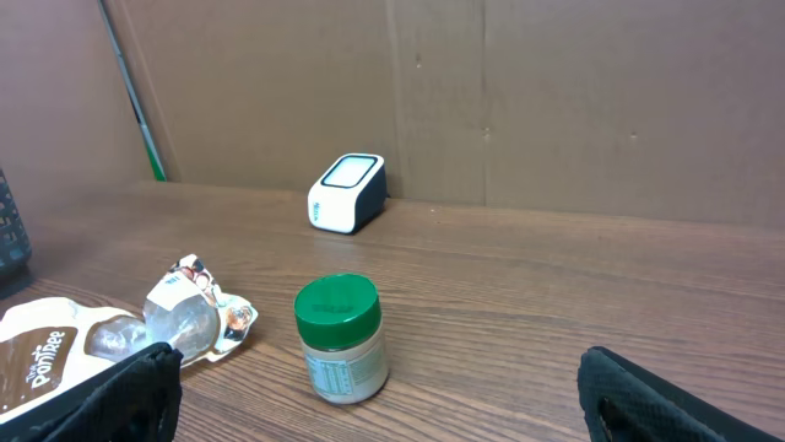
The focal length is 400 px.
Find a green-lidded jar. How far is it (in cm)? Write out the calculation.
Location: (336, 302)
Opposite edges: (331, 275), (354, 402)
Span in pixels = sqrt((354 - 331)**2 + (402 - 275)**2) = 129 px
Actual span ~ 10.1 cm
Distance = focal length * actual span / span in pixels = 400 * 10.1 / 129 = 31.3 cm
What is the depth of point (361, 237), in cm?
58.9
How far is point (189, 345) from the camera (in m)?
0.367
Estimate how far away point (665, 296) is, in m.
0.397
